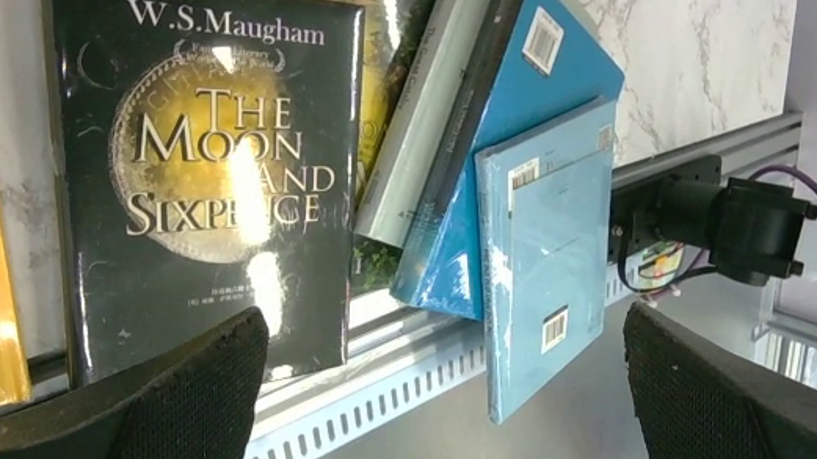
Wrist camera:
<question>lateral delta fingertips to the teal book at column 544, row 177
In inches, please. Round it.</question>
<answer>3 in to the right</answer>
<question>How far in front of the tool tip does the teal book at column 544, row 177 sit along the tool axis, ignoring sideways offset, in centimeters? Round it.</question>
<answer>22 cm</answer>
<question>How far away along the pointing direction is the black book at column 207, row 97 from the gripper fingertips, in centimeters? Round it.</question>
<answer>16 cm</answer>
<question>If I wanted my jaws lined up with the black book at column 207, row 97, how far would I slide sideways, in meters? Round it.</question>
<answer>0.12 m to the left</answer>
